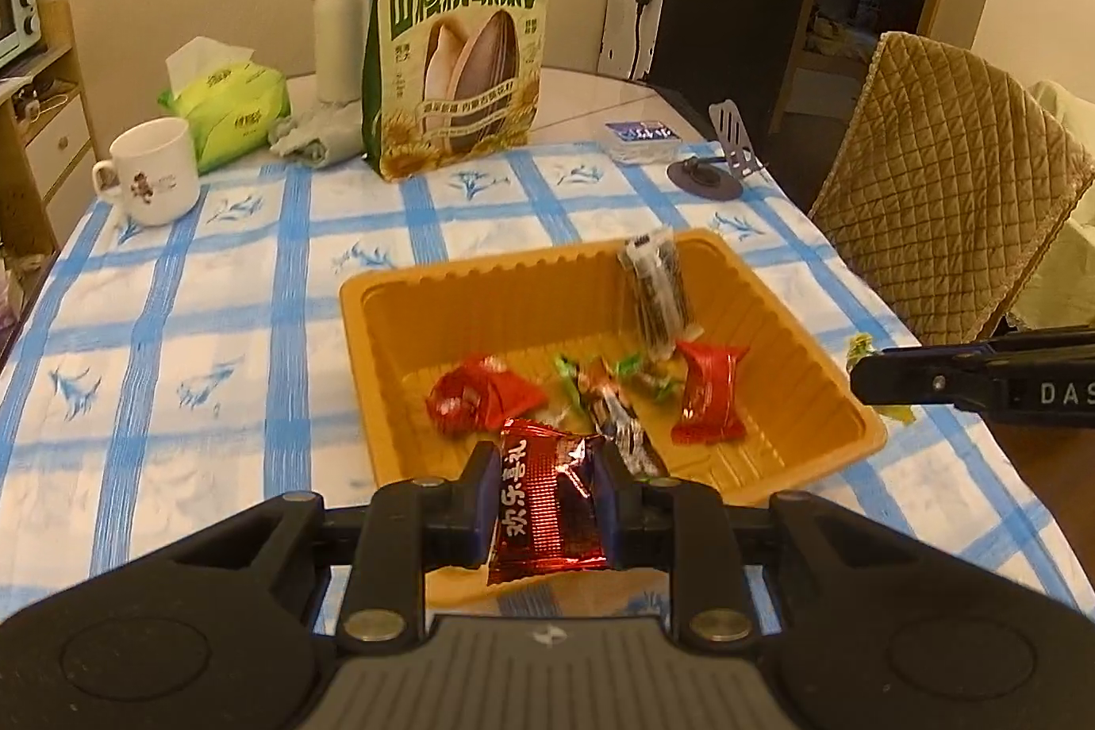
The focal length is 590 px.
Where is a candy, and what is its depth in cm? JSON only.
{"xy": [482, 391], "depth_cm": 34.8}
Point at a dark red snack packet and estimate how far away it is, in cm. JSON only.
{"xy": [707, 420], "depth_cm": 36.3}
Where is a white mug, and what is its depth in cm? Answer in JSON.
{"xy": [151, 162], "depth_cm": 43.7}
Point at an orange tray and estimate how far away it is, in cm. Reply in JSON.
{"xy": [526, 309], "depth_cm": 40.1}
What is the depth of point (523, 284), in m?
0.39
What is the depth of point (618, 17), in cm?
113.0
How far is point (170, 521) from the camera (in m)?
0.28
